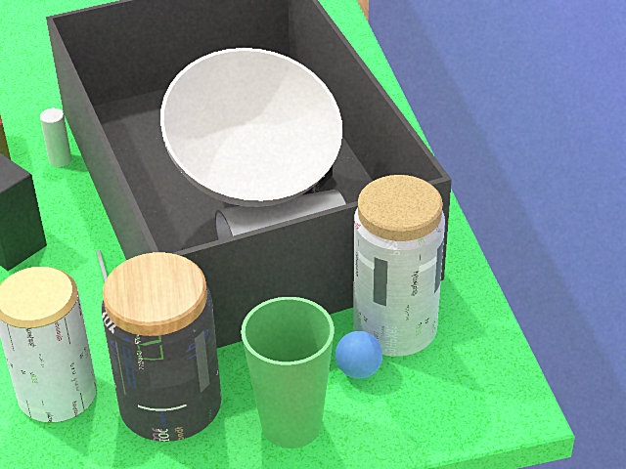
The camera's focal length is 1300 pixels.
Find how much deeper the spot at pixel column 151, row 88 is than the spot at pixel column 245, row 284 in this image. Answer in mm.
approximately 302 millimetres
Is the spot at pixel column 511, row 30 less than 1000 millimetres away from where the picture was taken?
no
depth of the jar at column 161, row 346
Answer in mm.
approximately 963 millimetres
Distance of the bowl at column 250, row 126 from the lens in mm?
approximately 1212 millimetres
